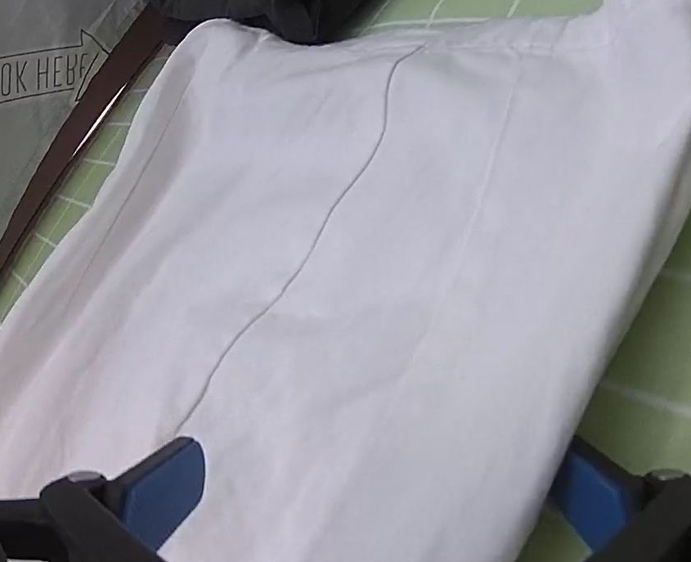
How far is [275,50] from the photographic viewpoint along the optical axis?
0.319m

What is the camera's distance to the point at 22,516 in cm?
7.9

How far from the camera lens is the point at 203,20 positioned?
0.395 meters

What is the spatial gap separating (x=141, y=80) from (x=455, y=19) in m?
0.333

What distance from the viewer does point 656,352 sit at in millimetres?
149

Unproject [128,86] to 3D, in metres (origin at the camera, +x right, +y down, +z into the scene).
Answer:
(-0.202, -0.180, 0.519)

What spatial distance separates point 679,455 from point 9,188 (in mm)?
485

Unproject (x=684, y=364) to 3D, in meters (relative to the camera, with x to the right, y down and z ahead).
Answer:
(0.090, 0.022, 0.143)

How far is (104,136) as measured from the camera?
1.608ft

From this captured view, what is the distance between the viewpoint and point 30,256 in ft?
1.489

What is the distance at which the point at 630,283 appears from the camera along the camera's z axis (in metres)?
0.127

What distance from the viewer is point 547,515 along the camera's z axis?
132 mm

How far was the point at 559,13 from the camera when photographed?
241 mm

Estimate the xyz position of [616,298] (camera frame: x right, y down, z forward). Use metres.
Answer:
(0.061, 0.004, 0.126)
